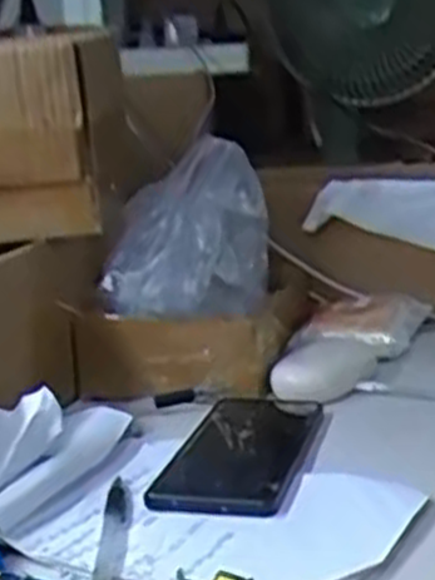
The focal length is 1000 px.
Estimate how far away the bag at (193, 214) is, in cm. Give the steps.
Edges: (205, 134), (203, 316)
Physical size ≈ 14.2 cm
Size in pixels = √((205 − 203)² + (316 − 134)²) = 182 px
Distance from the camera = focal length × physical size / size in pixels = 1000 × 14.2 / 182 = 78.0 cm
